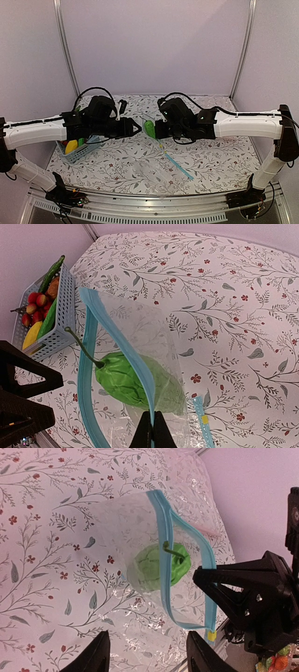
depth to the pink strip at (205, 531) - 50 centimeters
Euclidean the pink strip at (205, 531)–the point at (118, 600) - 37 centimeters
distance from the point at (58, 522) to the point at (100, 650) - 25 centimeters
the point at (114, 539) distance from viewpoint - 31 centimeters
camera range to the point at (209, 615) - 16 centimeters
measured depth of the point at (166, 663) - 30 centimeters
